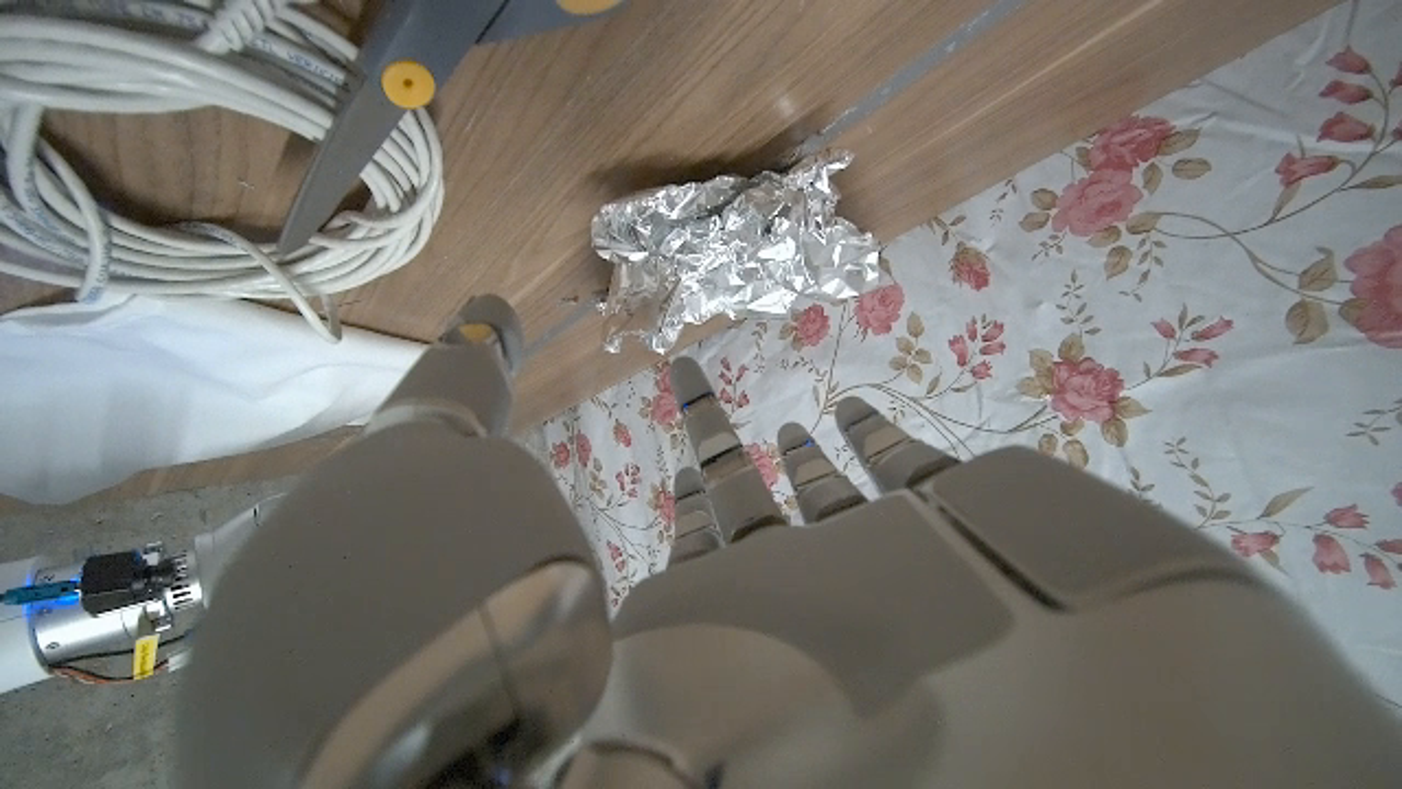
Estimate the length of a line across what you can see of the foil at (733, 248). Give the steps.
Actual span ≈ 16.0 cm
Opposite edges: (618, 282), (841, 218)
Span in the image = √((841 − 618)² + (282 − 218)²) = 232 px
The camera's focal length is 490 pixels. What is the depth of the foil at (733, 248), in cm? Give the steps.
Distance = focal length × actual span ÷ span in the image = 490 × 16.0 ÷ 232 = 33.8 cm
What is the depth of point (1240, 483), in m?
0.401
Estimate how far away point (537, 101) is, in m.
0.233
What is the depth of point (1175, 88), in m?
0.406
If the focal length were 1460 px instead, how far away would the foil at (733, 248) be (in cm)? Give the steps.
Distance = focal length × actual span ÷ span in the image = 1460 × 16.0 ÷ 232 = 100.7 cm
